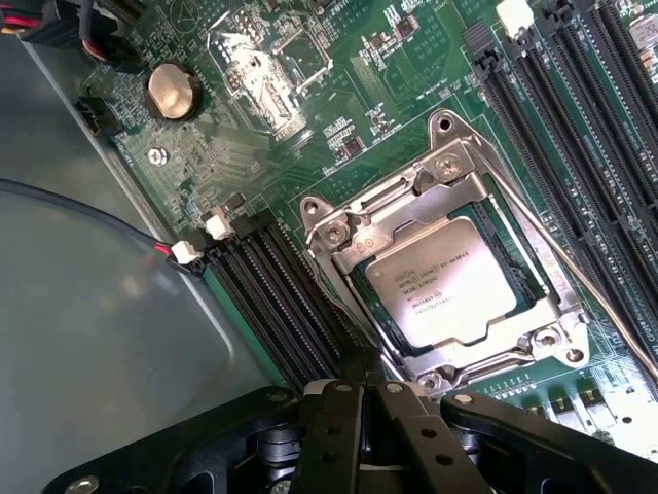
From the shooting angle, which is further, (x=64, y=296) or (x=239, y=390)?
(x=239, y=390)

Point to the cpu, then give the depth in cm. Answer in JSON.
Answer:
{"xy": [439, 286], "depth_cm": 14.5}

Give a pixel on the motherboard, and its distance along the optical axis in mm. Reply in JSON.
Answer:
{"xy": [308, 114], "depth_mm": 148}

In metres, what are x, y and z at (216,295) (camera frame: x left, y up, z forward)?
(0.050, -0.020, 0.182)

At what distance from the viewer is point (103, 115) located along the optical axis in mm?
167

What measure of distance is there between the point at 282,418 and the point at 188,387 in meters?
0.068

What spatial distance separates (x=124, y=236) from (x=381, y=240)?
0.102 m

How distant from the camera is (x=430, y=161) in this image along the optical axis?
5.32 inches

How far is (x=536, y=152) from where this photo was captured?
12.8 cm

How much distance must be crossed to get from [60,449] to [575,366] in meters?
0.168

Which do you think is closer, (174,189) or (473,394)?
(473,394)

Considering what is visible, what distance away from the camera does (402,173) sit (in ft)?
0.459

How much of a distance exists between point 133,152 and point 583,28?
170 millimetres

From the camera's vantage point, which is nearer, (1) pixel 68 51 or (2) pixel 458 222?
(2) pixel 458 222

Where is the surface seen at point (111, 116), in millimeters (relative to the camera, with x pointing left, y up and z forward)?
(92, 57, 170)

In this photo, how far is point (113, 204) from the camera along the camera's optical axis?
0.540ft

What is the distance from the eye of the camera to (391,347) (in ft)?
0.532

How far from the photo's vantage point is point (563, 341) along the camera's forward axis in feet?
0.462

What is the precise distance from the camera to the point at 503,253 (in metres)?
0.137
